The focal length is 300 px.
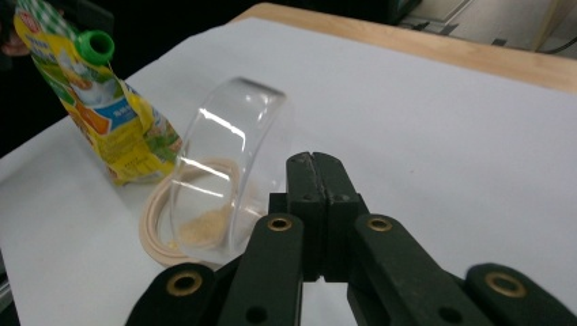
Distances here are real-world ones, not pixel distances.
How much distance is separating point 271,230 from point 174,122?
37.8cm

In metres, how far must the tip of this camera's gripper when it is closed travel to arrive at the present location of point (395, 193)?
0.177

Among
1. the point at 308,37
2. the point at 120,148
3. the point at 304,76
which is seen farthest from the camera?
the point at 308,37

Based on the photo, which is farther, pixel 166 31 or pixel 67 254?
pixel 166 31

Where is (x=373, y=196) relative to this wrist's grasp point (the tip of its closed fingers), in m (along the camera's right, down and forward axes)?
(0.069, 0.024, 0.155)

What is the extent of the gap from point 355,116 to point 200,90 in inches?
9.57

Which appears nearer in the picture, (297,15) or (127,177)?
(127,177)

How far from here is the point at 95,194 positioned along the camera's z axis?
1.162 feet

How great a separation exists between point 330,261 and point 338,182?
23 mm

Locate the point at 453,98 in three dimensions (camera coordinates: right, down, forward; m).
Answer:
(0.180, -0.070, 0.319)

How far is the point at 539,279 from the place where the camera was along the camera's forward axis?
19.8 centimetres

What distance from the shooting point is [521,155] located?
257 millimetres

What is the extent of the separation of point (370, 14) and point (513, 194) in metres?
1.350

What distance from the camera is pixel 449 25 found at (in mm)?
1515

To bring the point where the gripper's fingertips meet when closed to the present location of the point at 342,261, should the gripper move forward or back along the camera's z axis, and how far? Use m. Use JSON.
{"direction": "back", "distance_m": 0.032}

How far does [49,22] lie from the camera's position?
20.6 cm

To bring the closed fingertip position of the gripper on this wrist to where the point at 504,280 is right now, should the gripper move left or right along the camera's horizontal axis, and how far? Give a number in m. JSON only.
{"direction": "right", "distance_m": 0.031}

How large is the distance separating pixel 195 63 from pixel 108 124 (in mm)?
292

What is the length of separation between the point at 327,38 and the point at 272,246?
0.454 metres

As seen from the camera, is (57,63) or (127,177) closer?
(57,63)

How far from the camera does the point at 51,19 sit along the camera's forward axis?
20.6 centimetres

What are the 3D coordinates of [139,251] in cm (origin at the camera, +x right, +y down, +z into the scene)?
(-14.6, 8.8, 29.0)

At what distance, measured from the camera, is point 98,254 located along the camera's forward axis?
0.299 metres

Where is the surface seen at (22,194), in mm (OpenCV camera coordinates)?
(-348, 42, 385)

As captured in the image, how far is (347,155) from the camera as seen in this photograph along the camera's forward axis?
30.4 cm

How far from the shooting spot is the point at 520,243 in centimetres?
21.4

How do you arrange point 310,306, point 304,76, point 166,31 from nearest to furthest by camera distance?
point 310,306, point 304,76, point 166,31
